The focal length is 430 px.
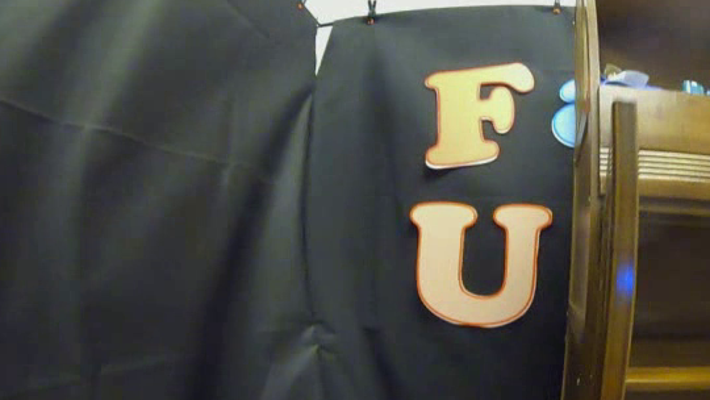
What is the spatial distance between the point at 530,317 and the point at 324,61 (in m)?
0.96

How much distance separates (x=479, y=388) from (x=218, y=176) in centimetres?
78.2

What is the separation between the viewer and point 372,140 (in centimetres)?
108.3

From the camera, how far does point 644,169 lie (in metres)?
0.36

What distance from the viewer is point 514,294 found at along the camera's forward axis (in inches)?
32.28

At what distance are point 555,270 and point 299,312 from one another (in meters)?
0.59

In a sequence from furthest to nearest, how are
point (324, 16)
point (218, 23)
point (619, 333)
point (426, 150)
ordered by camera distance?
1. point (324, 16)
2. point (426, 150)
3. point (218, 23)
4. point (619, 333)

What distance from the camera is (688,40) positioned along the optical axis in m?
0.67

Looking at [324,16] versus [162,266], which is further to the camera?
[324,16]

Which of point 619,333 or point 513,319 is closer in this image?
point 619,333

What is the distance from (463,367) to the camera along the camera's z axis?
88.1cm

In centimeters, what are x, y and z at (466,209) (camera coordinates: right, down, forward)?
(24.5, 2.4, 90.8)

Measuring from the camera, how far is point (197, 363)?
0.69 metres

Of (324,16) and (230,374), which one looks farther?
(324,16)

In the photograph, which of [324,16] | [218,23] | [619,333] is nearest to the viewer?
[619,333]

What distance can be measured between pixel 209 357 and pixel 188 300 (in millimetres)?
129

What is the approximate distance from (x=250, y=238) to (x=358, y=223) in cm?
27.8

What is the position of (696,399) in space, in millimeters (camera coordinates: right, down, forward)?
(638, 441, 526)

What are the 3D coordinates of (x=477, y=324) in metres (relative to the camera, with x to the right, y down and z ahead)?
(0.263, 0.312, 0.861)

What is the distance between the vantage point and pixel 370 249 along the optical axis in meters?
1.03

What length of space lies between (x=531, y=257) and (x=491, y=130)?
350 millimetres

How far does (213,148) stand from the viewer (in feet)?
2.67

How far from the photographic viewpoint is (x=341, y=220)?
3.395ft
